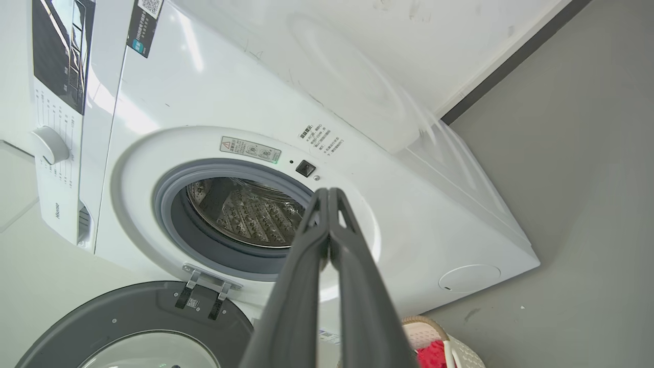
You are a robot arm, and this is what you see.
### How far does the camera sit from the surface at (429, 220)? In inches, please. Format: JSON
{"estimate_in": 15.2}

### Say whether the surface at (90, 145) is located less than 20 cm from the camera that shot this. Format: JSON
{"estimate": false}

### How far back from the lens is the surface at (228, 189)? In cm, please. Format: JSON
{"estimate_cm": 81.0}

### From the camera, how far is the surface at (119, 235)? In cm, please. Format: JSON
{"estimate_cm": 48.8}

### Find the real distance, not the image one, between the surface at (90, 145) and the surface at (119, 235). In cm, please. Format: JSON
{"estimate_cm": 22.2}

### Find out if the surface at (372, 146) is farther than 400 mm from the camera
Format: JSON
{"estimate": false}

